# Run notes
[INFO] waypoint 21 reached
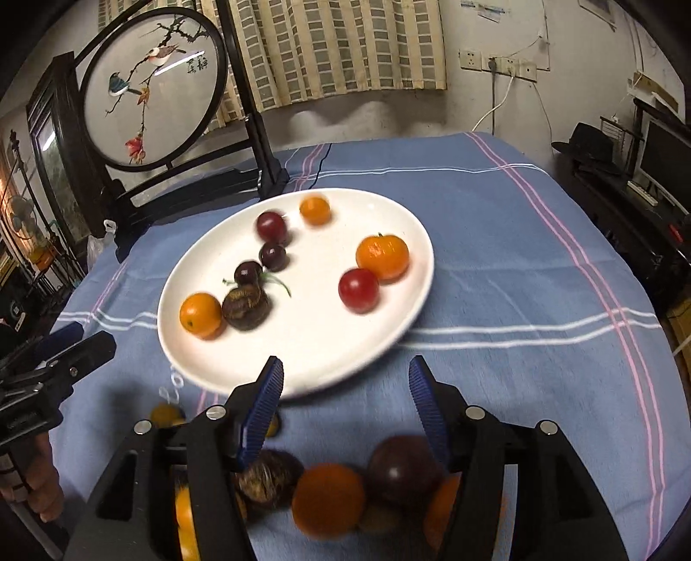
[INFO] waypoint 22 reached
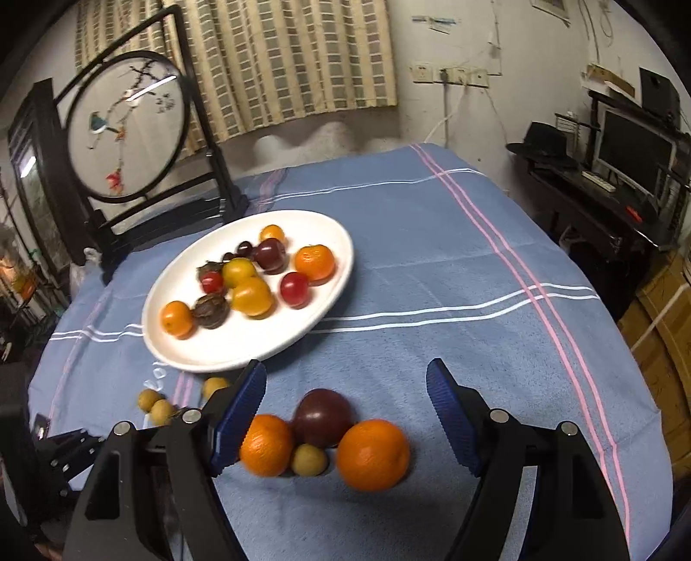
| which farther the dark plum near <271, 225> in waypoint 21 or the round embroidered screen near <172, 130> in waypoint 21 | The round embroidered screen. |
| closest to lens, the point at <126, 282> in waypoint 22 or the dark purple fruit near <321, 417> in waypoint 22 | The dark purple fruit near <321, 417> in waypoint 22. |
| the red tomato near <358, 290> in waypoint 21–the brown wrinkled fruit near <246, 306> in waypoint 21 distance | 88 mm. |
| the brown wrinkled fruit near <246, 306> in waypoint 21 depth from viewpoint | 197 mm. |
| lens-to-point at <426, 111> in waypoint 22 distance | 855 mm. |
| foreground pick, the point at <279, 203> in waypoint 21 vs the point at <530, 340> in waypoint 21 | The point at <530, 340> in waypoint 21. |
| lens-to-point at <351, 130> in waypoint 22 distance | 924 mm. |
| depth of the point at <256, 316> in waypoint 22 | 256 mm. |
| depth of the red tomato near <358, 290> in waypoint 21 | 190 mm. |
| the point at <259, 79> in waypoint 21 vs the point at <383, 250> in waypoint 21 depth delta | 443 mm. |
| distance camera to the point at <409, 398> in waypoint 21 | 157 mm. |
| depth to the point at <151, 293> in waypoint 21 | 280 mm. |
